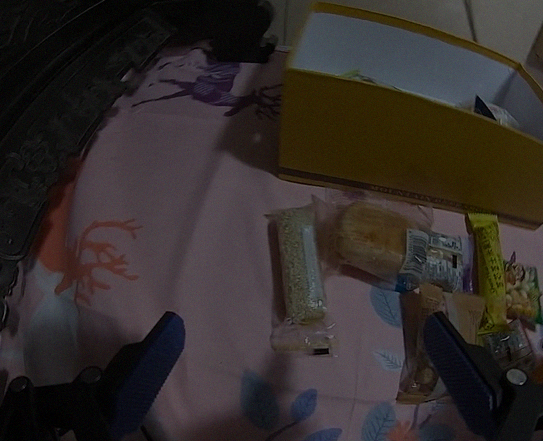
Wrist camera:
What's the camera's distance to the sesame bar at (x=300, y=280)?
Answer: 211mm
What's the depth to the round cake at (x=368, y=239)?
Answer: 214mm
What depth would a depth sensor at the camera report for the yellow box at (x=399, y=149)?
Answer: 226mm
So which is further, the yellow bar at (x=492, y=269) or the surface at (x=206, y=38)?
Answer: the surface at (x=206, y=38)
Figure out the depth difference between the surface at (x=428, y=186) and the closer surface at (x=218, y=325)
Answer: 38mm
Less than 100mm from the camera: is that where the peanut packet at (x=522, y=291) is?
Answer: nope
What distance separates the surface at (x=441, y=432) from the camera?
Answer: 159mm
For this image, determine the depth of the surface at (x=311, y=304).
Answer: 202mm
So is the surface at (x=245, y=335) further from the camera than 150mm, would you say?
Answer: yep
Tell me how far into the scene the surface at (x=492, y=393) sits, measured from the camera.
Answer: 53mm
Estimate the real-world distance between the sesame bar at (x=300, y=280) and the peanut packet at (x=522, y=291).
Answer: 220mm
